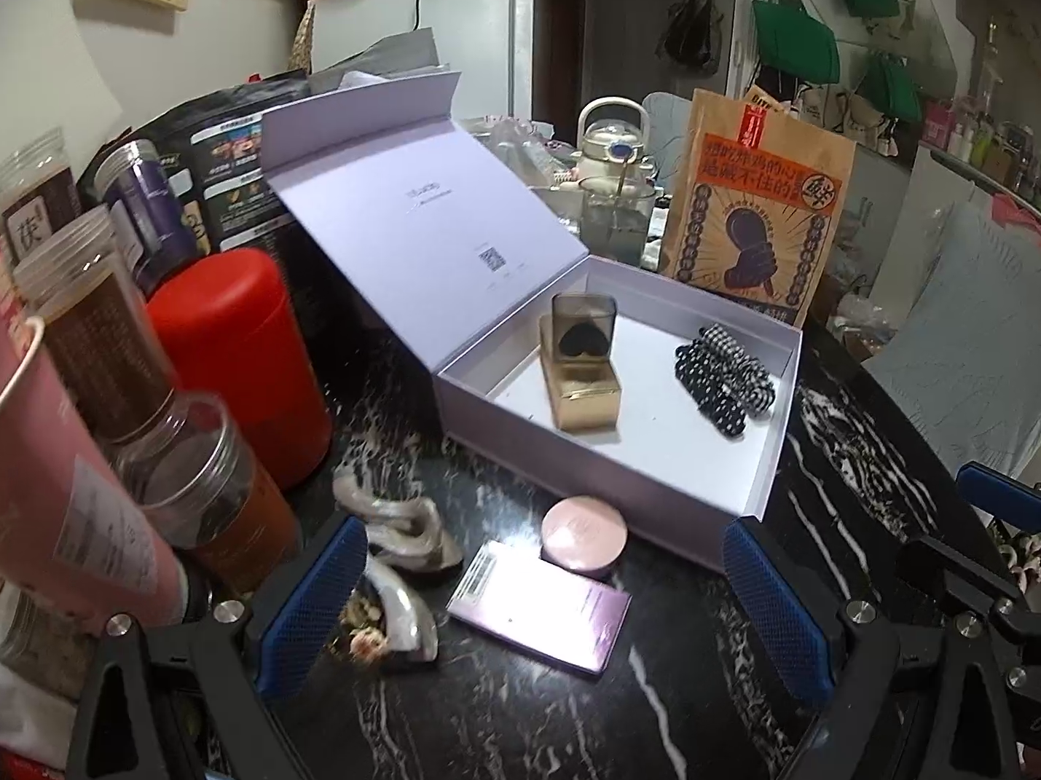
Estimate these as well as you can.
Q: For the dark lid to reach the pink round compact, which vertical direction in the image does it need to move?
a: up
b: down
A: b
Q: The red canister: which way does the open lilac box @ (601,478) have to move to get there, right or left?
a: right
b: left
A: b
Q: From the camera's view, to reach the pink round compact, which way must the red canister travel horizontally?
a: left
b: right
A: b
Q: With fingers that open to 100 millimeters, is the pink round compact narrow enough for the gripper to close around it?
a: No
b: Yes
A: b
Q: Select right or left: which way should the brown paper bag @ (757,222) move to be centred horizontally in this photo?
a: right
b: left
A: b
